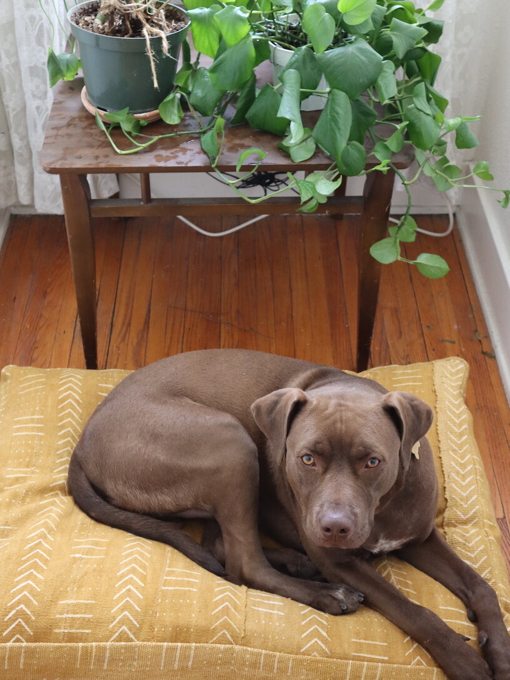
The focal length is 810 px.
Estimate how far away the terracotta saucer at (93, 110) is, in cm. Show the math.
Opposite edges: (80, 93), (160, 119)
True size ≈ 22.4 cm
Size in the image = √((160 - 80)² + (119 - 93)²) = 84 px
Distance from the camera = focal length × true size / size in the image = 810 × 22.4 / 84 = 216.0 cm
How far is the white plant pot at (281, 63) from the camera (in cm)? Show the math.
Opposite edges: (270, 43), (326, 101)
True size ≈ 20.7 cm
Size in the image = √((326 - 270)² + (101 - 43)²) = 81 px
Distance from the camera = focal length × true size / size in the image = 810 × 20.7 / 81 = 207.0 cm
